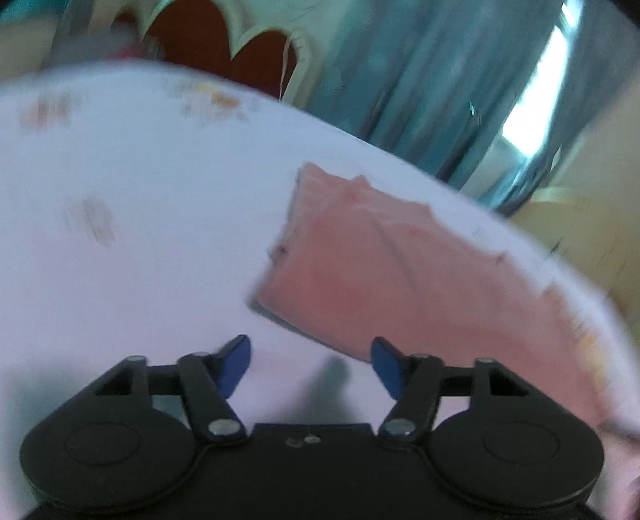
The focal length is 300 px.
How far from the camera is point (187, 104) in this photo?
0.380 metres

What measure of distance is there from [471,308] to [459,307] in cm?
2.2

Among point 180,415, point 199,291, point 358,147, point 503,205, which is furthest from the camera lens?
point 503,205

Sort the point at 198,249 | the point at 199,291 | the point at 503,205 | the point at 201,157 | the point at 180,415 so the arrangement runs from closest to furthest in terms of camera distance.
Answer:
the point at 180,415 → the point at 199,291 → the point at 198,249 → the point at 201,157 → the point at 503,205

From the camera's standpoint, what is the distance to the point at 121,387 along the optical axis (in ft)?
0.251

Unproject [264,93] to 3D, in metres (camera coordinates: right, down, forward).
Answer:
(-0.234, -0.895, 1.286)

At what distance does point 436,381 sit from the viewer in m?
0.082

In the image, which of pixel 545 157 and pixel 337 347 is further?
pixel 545 157

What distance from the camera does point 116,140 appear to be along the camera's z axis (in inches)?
9.70

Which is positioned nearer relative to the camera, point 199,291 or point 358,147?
point 199,291

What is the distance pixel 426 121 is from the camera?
3.952ft

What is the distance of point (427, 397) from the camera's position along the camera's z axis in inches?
2.89

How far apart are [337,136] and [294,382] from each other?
50.4 centimetres

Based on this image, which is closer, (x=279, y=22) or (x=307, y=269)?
(x=307, y=269)

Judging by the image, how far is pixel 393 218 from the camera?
0.345 m

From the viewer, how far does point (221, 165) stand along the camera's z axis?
0.286 metres

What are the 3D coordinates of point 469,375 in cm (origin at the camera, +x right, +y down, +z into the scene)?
(5.3, 3.5, 8.6)

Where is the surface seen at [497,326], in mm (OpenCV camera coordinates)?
(205, 59, 278)

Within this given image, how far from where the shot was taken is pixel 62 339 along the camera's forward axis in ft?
0.350

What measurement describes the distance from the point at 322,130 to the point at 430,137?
989 millimetres

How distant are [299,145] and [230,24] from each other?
1.310 m

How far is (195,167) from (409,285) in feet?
0.757

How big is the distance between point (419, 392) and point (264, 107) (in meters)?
0.558
